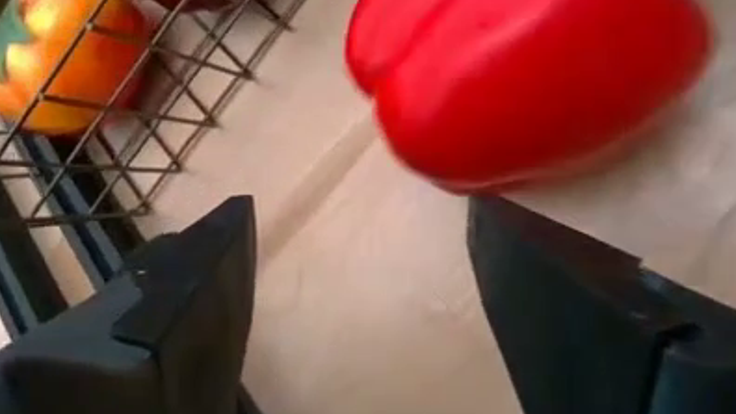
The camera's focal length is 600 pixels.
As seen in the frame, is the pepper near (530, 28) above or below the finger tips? above
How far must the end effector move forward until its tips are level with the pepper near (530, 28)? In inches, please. 1.1 inches
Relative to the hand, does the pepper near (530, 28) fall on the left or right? right
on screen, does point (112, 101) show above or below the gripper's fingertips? above
